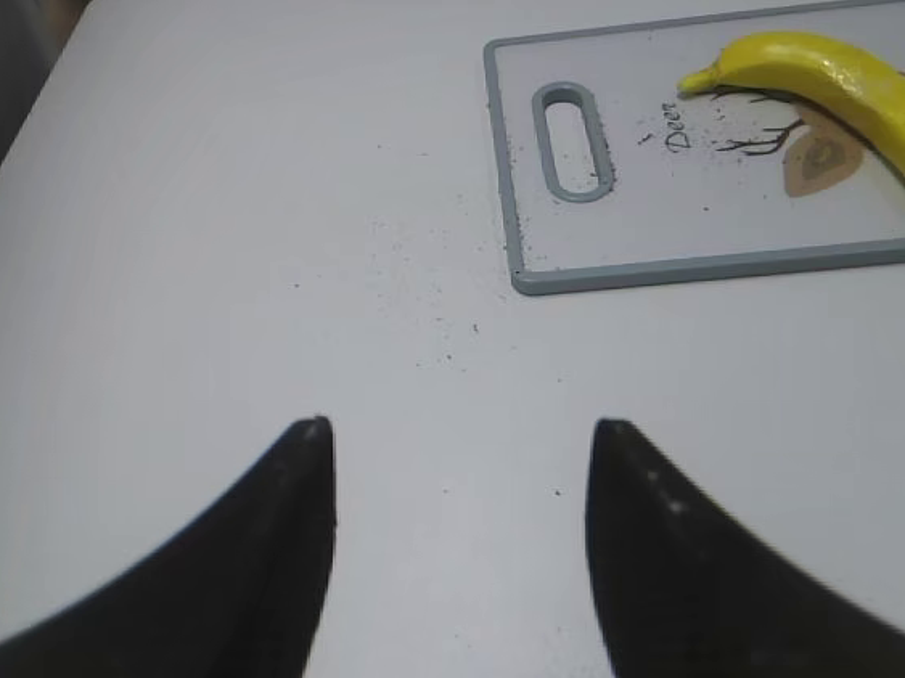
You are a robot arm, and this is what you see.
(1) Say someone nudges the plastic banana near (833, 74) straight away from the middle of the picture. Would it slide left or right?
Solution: right
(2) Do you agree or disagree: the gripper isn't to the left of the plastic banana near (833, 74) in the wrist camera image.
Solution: disagree
